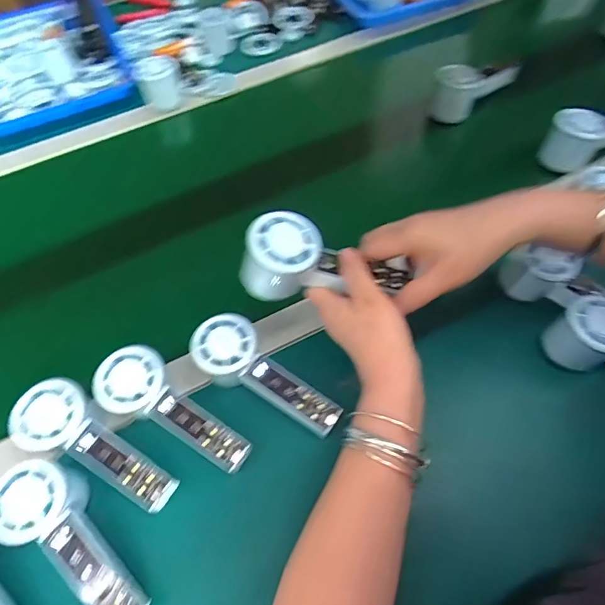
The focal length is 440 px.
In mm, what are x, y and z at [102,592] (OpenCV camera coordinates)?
(-153, 221, 333)

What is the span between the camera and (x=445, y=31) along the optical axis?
883 mm

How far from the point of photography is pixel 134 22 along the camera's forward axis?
798mm

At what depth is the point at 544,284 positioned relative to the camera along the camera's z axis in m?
0.449

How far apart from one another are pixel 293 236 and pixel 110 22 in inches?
28.78

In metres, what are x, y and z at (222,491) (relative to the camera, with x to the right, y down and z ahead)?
(-0.075, 0.177, 0.409)

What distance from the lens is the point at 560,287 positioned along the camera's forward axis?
0.445 m

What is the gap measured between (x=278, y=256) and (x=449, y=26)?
809mm

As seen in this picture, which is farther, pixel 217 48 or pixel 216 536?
pixel 217 48

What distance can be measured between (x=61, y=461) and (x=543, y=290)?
498mm

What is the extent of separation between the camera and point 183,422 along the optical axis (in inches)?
15.44

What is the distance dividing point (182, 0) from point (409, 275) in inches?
28.43

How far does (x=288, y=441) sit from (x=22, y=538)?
22.5 centimetres

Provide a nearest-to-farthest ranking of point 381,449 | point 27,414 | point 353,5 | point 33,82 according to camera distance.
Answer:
1. point 381,449
2. point 27,414
3. point 33,82
4. point 353,5

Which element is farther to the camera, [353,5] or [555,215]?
[353,5]

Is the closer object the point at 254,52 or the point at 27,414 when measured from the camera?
the point at 27,414

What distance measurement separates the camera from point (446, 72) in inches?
24.30

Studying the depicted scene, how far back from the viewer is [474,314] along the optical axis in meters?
0.480

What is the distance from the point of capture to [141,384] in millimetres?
390

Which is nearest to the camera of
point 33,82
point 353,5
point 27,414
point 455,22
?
point 27,414

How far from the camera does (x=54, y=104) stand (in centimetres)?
67.9

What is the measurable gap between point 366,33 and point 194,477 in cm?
79.6

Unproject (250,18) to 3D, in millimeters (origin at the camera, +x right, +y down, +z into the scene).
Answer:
(-90, -492, 757)
